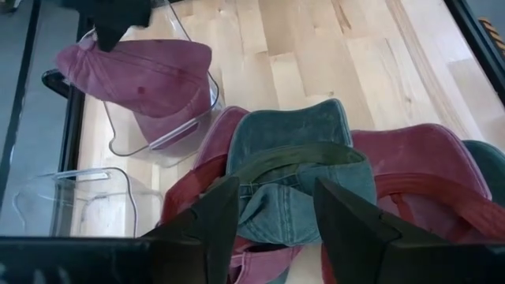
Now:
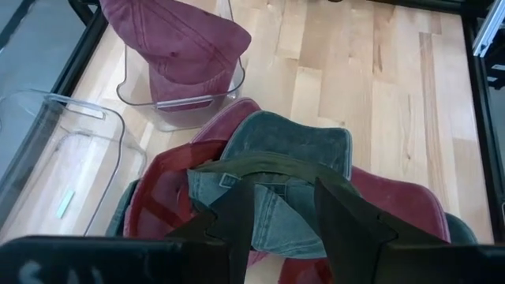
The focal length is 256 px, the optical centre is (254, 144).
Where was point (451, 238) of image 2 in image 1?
[478, 164]
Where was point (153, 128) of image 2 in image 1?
[159, 167]
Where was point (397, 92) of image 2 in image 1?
[373, 42]
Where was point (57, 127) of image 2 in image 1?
[75, 200]
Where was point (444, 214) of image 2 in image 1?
[463, 143]
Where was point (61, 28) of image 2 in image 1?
[54, 108]
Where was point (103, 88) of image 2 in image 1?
[102, 149]
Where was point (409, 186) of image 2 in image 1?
[419, 128]
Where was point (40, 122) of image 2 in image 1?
[59, 202]
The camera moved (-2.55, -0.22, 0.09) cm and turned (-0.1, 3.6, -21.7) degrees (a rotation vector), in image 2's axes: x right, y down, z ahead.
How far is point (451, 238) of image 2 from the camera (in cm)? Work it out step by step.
Match in image 1: (478, 164)
Lens distortion: small
Without the rotation = (478, 164) rotated by (0.1, -3.6, 21.7) degrees = (430, 237)
Shift in x = 430 - 451 = -21 px
Pixels from centre = 430 - 254 = 176 px
Depth = (focal length · move right - pixels from centre · move ahead) / shift = (256 · (-2.55) - 176 · 0.09) / (-21) = (-652.8 - 15.84) / (-21) = -668.64 / (-21) = 31.8 cm
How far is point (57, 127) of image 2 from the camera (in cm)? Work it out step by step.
Match in image 1: (75, 200)
Lens distortion: small
Without the rotation = (75, 200) rotated by (0.1, -3.6, 21.7) degrees = (42, 126)
Shift in x = 42 - 57 = -15 px
Pixels from centre = 42 - 254 = -212 px
Depth = (focal length · move right - pixels from centre · move ahead) / shift = (256 · (-2.55) - (-212) · 0.09) / (-15) = (-652.8 - (-19.08)) / (-15) = -633.72 / (-15) = 42.2 cm
